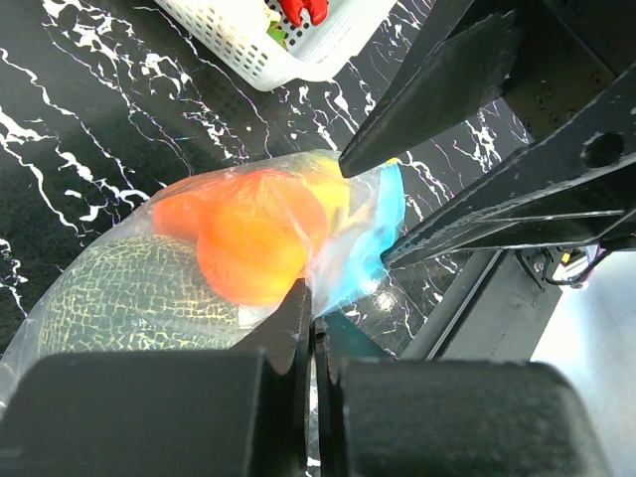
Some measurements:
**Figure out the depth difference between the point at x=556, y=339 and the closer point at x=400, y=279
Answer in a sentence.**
The extra depth of the point at x=556, y=339 over the point at x=400, y=279 is 11.2 cm.

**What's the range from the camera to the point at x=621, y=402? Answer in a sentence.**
The point at x=621, y=402 appears at a camera distance of 60.1 cm.

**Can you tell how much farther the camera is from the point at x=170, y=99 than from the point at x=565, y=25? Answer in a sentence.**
The distance from the camera to the point at x=170, y=99 exceeds that to the point at x=565, y=25 by 23.2 cm.

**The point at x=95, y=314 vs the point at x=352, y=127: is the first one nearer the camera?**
yes

